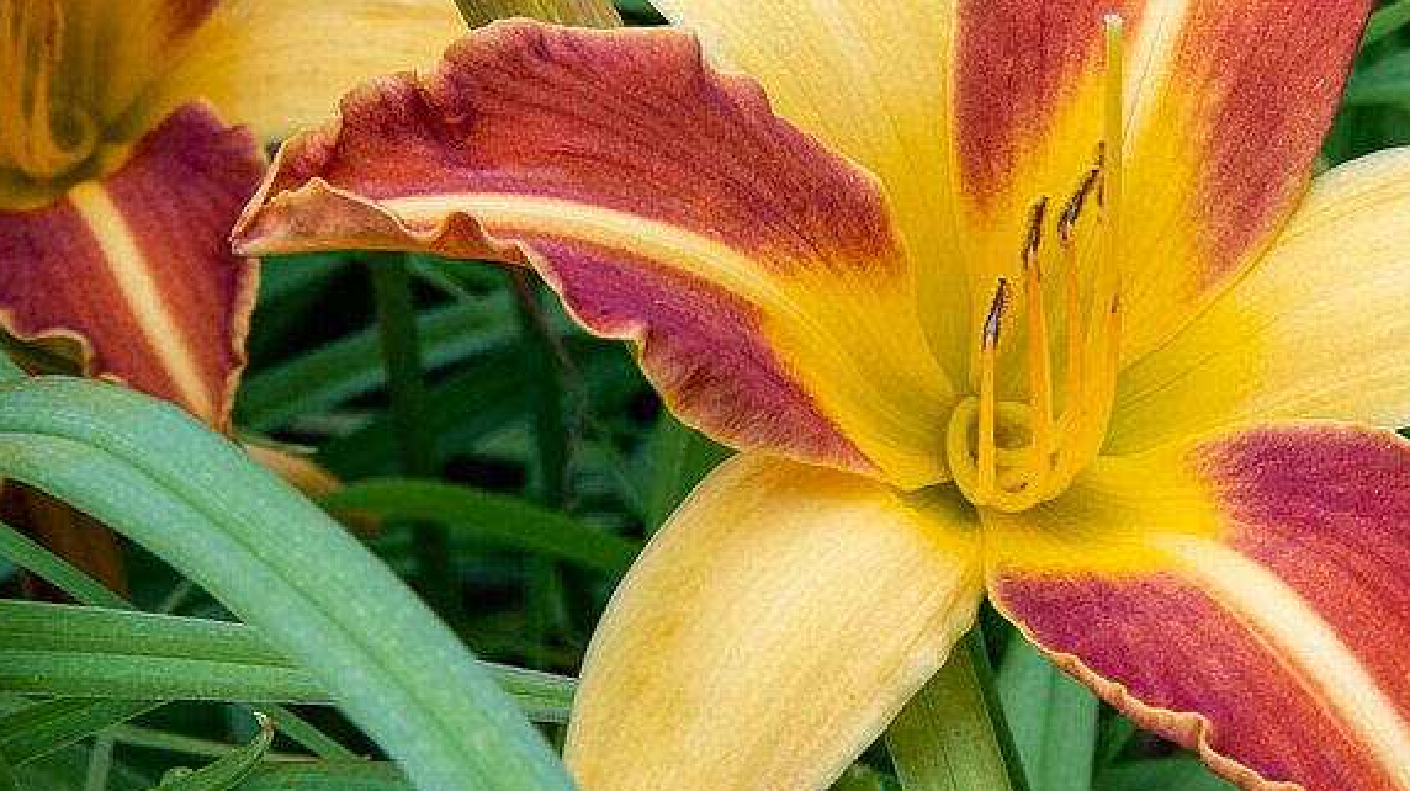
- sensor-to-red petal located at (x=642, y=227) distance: 263 millimeters.
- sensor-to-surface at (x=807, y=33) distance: 288 millimeters.
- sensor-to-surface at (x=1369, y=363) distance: 280 millimeters.
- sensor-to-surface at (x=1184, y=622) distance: 262 millimeters.
